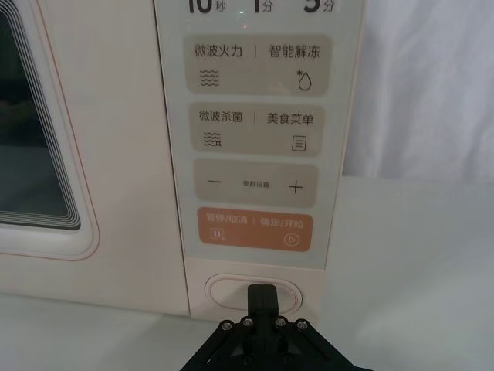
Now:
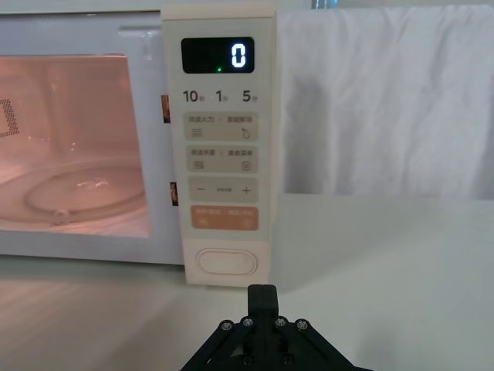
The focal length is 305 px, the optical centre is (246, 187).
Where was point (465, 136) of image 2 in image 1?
out of view
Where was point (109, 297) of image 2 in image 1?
[80, 330]
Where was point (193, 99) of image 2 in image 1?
[203, 8]
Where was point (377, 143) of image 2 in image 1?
[440, 113]
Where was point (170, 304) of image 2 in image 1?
[166, 348]
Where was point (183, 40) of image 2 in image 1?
out of view
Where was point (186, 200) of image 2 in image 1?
[190, 198]
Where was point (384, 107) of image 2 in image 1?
[458, 64]
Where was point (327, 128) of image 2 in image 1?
[377, 92]
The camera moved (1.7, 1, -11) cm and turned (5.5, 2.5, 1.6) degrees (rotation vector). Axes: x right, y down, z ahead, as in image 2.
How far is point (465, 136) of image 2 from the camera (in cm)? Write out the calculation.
Match in image 1: out of view, so can't triangulate
Estimated depth ≈ 55.9 cm
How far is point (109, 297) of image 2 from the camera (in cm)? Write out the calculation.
Match in image 1: (80, 330)
Lens distortion: small
Corrected for the turn = (80, 330) rotated by (-5.5, -2.5, -1.6) degrees = (58, 377)
Parallax in y = 377 − 297 = 80 px
Pixels from centre = 377 − 187 = 190 px
Depth = (focal length × move down − pixels from centre × move ahead) / parallax = (305 × 1 − 190 × (-11)) / 80 = (305 − (-2090)) / 80 = 2395 / 80 = 29.9 cm
